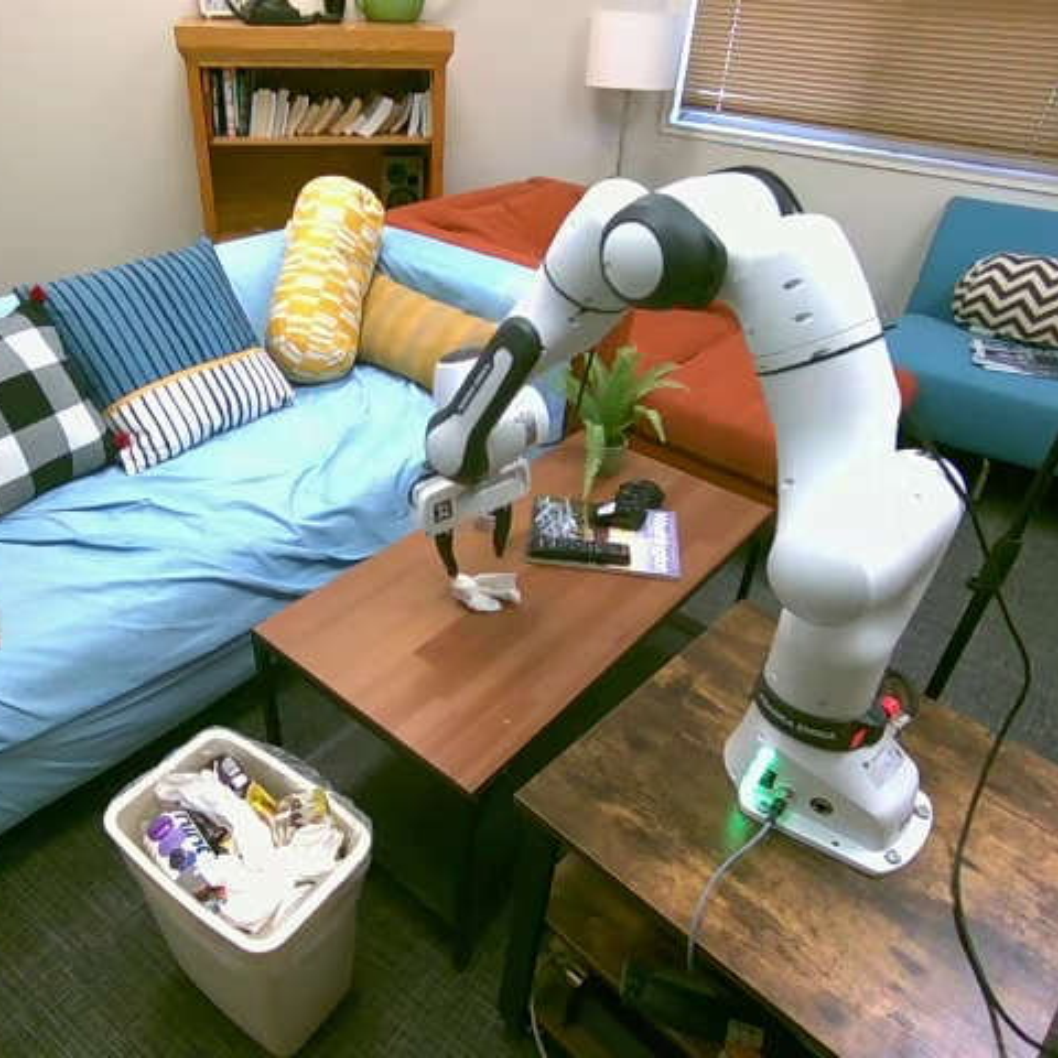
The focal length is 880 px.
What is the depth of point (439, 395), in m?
1.188
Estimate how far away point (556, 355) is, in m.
0.971
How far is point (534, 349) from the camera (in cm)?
96.2
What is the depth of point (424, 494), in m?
1.239
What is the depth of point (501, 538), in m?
1.362
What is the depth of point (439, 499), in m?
1.251
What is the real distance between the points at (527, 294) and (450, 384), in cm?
22.5
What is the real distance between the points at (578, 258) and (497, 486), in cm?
45.9
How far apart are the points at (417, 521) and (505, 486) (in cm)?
15.1
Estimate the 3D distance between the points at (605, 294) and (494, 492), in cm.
44.3
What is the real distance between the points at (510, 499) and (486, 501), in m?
0.046
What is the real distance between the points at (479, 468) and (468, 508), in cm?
20.5
